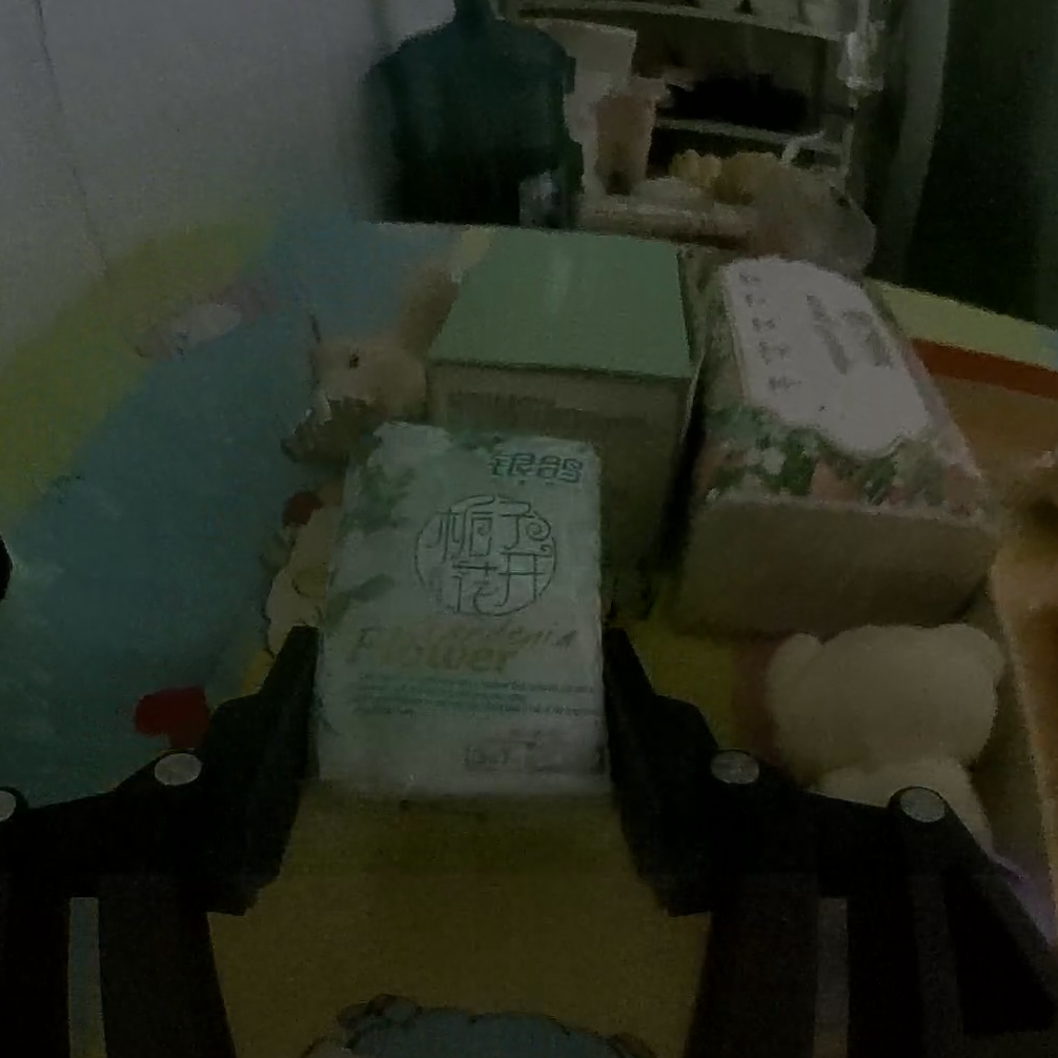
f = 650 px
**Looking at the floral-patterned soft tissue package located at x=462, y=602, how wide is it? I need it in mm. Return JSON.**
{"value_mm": 47}

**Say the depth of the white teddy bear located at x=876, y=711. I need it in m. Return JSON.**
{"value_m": 0.109}

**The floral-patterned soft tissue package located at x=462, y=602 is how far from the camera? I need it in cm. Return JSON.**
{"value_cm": 10.7}

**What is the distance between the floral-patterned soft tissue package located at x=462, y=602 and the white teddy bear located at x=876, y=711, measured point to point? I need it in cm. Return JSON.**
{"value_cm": 9.2}

